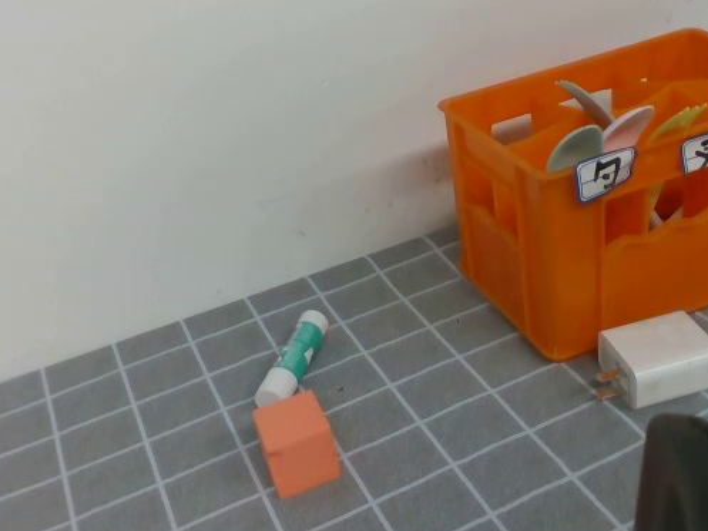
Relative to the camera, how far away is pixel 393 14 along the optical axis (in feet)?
1.95

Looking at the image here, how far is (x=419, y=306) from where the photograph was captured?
60.2 centimetres

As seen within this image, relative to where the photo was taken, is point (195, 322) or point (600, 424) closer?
point (600, 424)

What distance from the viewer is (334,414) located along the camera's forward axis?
0.52 meters

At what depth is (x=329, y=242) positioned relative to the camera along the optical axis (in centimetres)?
65.8

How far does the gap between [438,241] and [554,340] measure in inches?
6.85

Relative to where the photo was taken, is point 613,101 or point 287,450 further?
point 613,101

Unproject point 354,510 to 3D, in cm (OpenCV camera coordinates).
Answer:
(0.0, 13.0, 45.7)

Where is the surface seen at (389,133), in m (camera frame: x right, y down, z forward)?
(0.026, -0.098, 0.635)

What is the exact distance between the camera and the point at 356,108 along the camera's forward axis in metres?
0.62

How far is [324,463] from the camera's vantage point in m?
0.47

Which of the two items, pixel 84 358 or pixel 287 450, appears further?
pixel 84 358

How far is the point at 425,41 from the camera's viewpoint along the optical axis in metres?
0.61

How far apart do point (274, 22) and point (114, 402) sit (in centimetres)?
26.8

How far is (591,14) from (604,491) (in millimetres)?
379

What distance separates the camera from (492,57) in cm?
64.0

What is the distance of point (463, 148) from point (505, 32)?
125mm

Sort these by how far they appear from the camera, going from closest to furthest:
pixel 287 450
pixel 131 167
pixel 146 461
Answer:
pixel 287 450, pixel 146 461, pixel 131 167

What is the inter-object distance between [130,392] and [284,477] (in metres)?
0.15

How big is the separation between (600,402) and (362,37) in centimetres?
28.9

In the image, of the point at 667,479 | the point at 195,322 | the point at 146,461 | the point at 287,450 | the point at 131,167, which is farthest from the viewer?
the point at 195,322

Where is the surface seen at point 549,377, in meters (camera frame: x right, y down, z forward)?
(0.118, 0.068, 0.520)

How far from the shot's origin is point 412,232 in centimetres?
68.3
